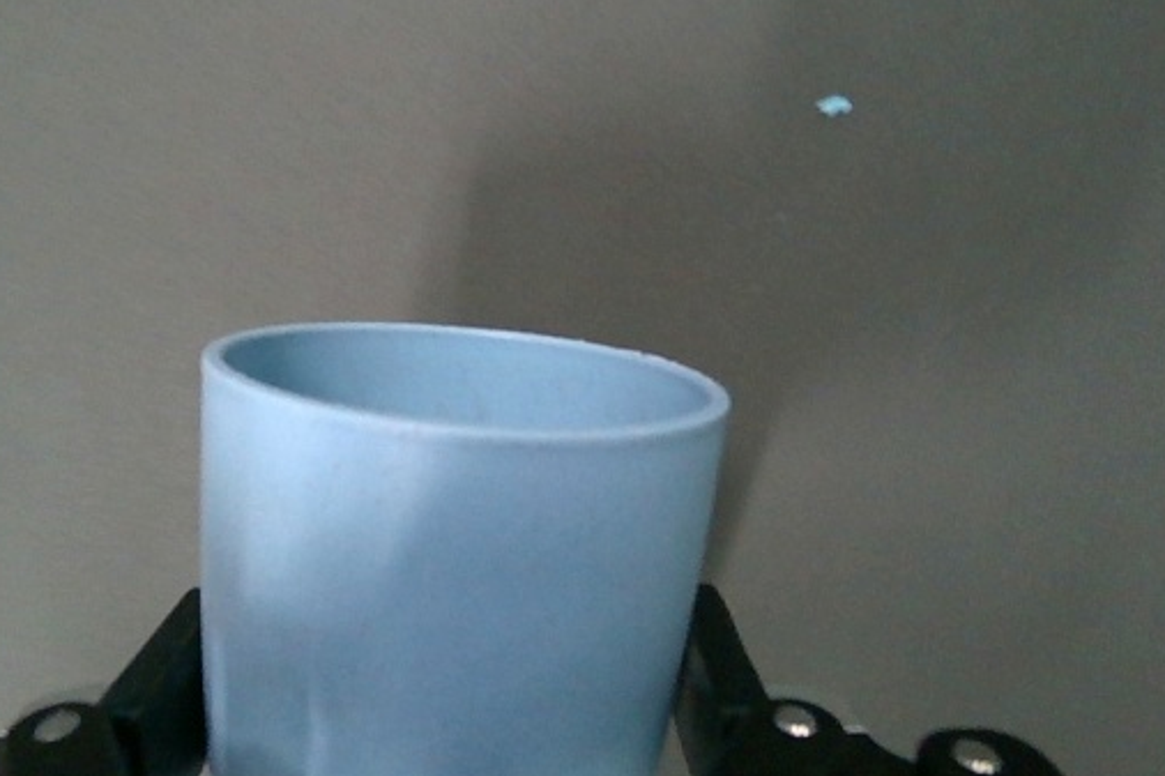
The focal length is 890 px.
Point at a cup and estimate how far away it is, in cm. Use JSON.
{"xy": [452, 519], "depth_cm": 10.1}
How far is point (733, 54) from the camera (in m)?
0.214
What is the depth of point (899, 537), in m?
0.232
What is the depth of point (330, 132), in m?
0.221
